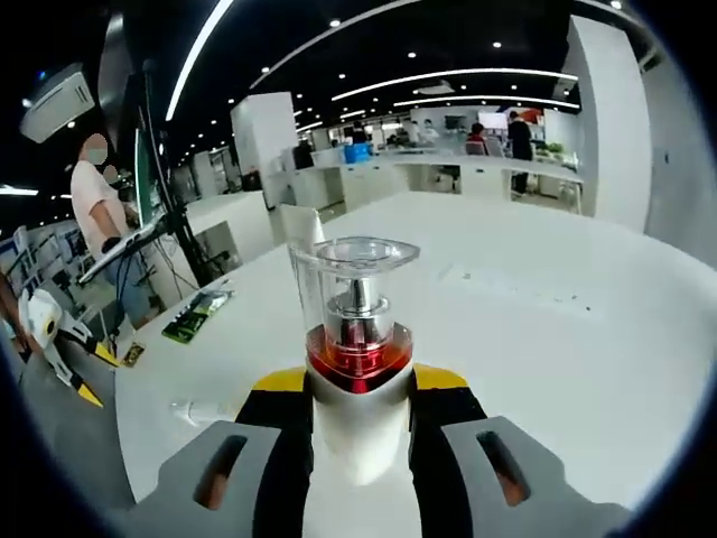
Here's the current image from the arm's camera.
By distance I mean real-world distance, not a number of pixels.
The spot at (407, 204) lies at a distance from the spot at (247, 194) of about 165.1cm.
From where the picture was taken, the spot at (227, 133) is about 426.7cm away.
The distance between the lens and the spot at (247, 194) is 189.0cm.
